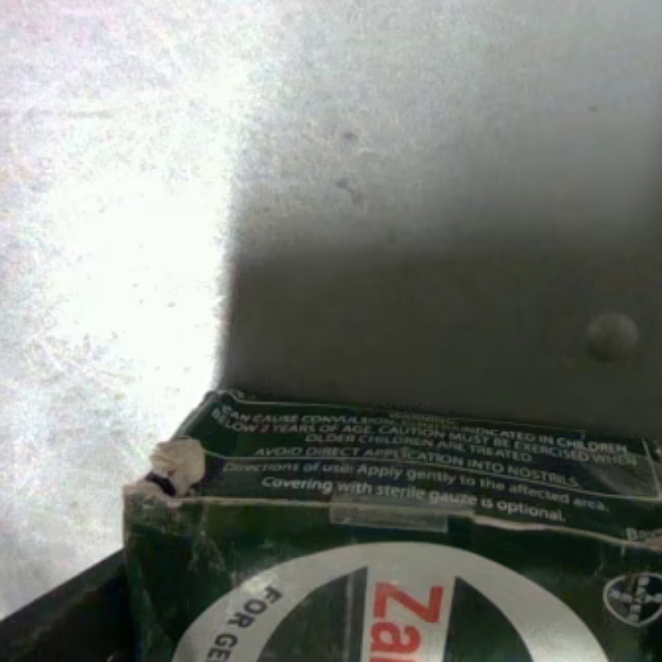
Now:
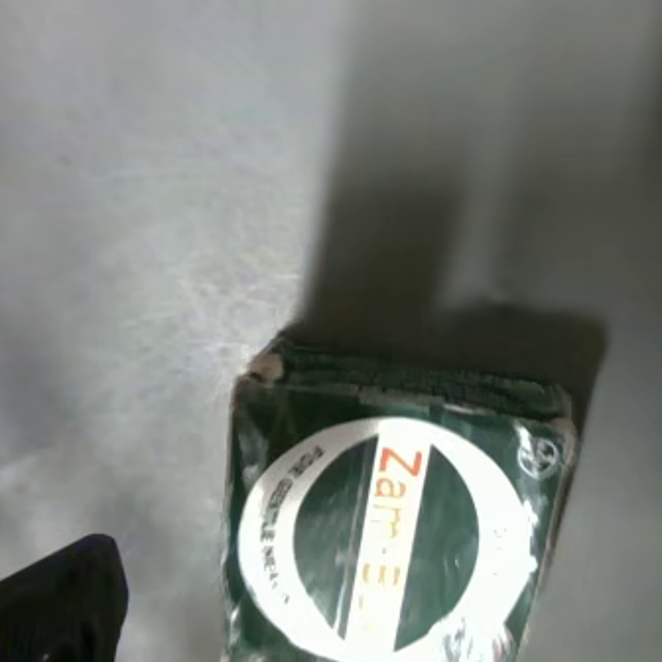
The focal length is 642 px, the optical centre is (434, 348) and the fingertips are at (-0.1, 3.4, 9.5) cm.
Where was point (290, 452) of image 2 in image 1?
[226, 598]
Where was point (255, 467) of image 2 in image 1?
[164, 627]
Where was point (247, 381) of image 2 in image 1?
[144, 494]
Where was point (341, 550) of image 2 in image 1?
out of view
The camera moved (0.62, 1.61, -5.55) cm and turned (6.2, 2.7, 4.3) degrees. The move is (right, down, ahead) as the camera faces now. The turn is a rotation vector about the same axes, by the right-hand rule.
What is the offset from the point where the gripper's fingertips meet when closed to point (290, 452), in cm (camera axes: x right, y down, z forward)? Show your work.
Same point in image 1: (226, 598)
Lens distortion: small
Corrected for the turn = (226, 598) rotated by (-6.2, -2.7, -4.3) degrees = (204, 704)
Parallax in y = 704 - 452 = 252 px
Pixels from centre = 704 - 348 = 356 px
Depth = (focal length × move down - pixels from centre × move ahead) / parallax = (642 × 1.61 - 356 × (-5.55)) / 252 = (1033.62 - (-1975.8)) / 252 = 3009.42 / 252 = 11.9 cm
Right of the camera = (x - centre x) × depth / focal length = (290 - 434) × 11.9 / 642 = -2.7 cm
Down from the camera = (y - centre y) × depth / focal length = (452 - 348) × 11.9 / 642 = 1.9 cm
From the fingertips = (right, down, depth) - fingertips = (-2.7, 1.9, 11.9) - (-0.1, 3.4, 9.5) = (-2.6, -1.5, 2.4) cm
Is that point where the fingertips would close? no
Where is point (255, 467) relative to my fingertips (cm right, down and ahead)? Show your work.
Same point in image 1: (164, 627)
Lens distortion: small
Corrected for the turn = (164, 627) rotated by (-6.2, -2.7, -4.3) degrees = (137, 744)
Parallax in y = 744 - 467 = 277 px
Pixels from centre = 744 - 348 = 396 px
Depth = (focal length × move down - pixels from centre × move ahead) / parallax = (642 × 1.61 - 396 × (-5.55)) / 277 = (1033.62 - (-2197.8)) / 277 = 3231.42 / 277 = 11.7 cm
Right of the camera = (x - centre x) × depth / focal length = (255 - 434) × 11.7 / 642 = -3.3 cm
Down from the camera = (y - centre y) × depth / focal length = (467 - 348) × 11.7 / 642 = 2.2 cm
From the fingertips = (right, down, depth) - fingertips = (-3.3, 2.2, 11.7) - (-0.1, 3.4, 9.5) = (-3.2, -1.2, 2.2) cm
Is that point where the fingertips would close? no
